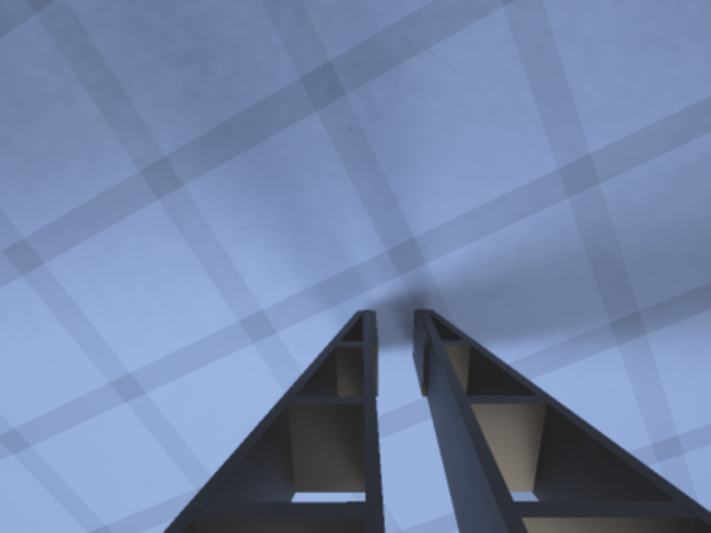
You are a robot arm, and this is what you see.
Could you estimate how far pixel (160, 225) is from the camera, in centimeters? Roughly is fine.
About 12 cm
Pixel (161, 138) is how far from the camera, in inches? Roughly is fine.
About 4 in
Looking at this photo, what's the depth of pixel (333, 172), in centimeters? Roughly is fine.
About 11 cm
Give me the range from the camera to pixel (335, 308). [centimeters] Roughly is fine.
About 12 cm
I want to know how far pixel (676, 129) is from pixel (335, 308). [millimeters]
About 109 mm
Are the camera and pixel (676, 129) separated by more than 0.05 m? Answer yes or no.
Yes
